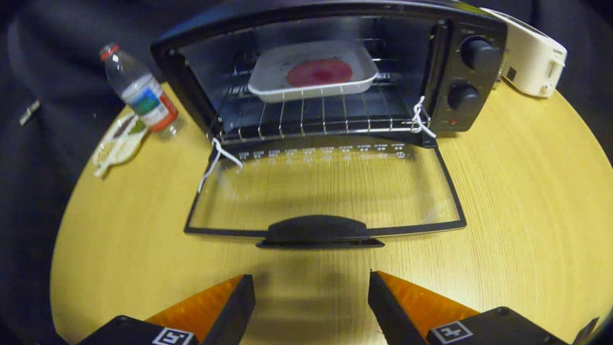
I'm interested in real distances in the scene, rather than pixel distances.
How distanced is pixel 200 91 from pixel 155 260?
0.750 feet

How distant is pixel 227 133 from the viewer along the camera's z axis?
0.262 meters

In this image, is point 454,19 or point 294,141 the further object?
point 294,141

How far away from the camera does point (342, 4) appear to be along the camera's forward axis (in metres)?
0.141

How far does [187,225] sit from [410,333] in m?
0.243

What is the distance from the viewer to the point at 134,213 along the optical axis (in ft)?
0.865

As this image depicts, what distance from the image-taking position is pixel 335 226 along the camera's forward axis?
20.7 cm

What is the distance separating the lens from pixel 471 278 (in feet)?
0.529

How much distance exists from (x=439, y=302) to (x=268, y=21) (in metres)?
0.247

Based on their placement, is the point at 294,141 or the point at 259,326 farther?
the point at 294,141

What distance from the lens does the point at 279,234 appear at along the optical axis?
210 millimetres

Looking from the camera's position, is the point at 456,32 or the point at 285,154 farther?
the point at 285,154

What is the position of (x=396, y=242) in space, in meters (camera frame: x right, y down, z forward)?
(0.082, 0.073, 0.197)

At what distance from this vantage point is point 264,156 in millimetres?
276

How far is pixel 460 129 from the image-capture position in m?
0.243

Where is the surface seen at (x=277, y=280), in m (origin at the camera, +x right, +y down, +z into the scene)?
(-0.026, 0.111, 0.194)

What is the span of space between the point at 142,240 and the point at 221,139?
7.16 inches

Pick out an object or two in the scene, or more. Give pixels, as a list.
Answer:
- wooden table [534, 202]
- toaster oven [334, 76]
